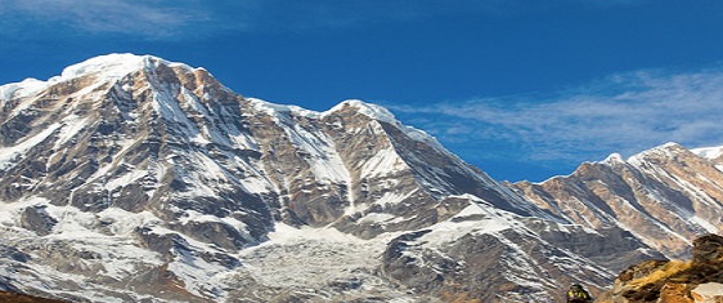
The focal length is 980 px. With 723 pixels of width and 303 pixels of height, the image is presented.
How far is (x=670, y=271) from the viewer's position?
25840 mm

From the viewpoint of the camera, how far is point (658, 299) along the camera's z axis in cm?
2230

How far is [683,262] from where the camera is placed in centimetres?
2657

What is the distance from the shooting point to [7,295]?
156 feet

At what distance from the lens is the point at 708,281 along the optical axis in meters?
21.4

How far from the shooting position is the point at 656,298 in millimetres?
22774
